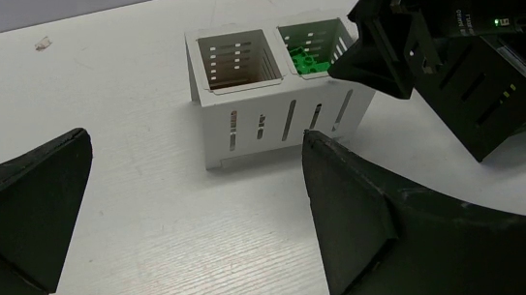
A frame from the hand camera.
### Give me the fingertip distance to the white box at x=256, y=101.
229 mm

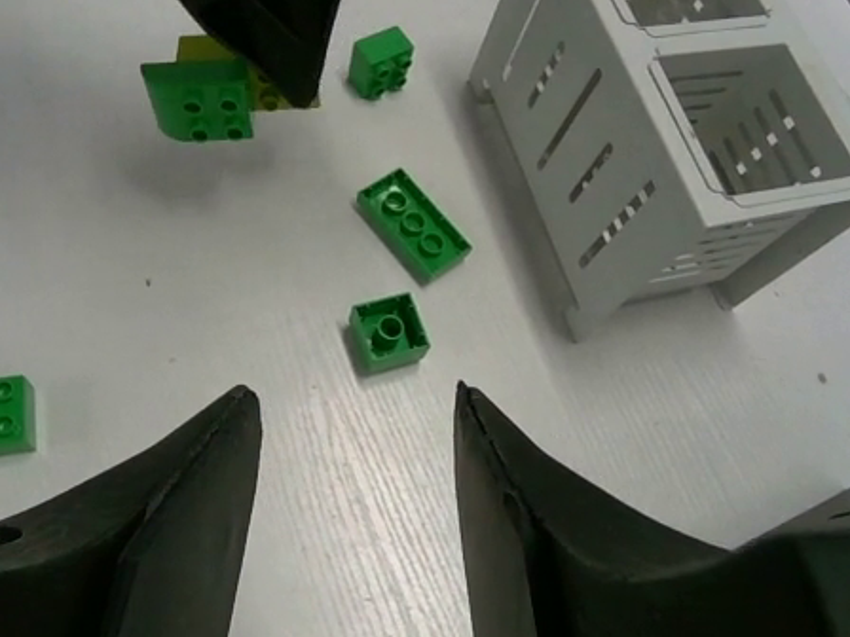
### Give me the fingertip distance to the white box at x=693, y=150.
227 mm

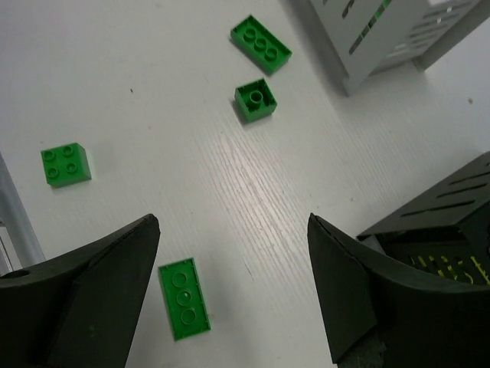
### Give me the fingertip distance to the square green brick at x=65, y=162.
198 mm

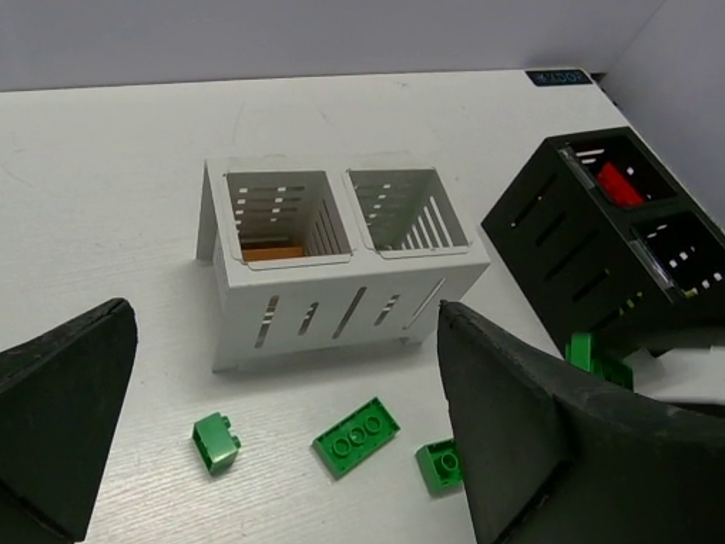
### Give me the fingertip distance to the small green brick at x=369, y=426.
318 mm

